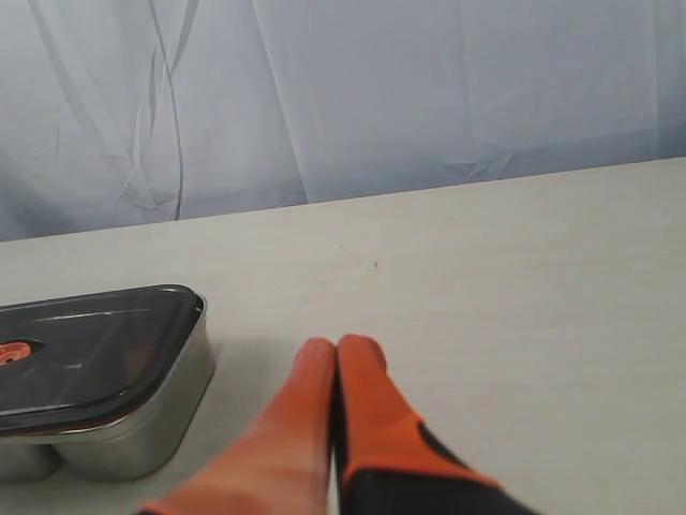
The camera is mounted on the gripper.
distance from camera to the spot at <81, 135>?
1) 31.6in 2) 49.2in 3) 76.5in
1
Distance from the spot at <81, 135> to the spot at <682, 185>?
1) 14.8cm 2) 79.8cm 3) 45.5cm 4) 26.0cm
2
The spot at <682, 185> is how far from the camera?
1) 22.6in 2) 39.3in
1
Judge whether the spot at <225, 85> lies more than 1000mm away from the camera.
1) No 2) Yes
1
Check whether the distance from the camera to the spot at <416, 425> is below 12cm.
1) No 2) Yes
2
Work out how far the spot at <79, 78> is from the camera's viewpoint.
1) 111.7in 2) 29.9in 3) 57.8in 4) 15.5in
2
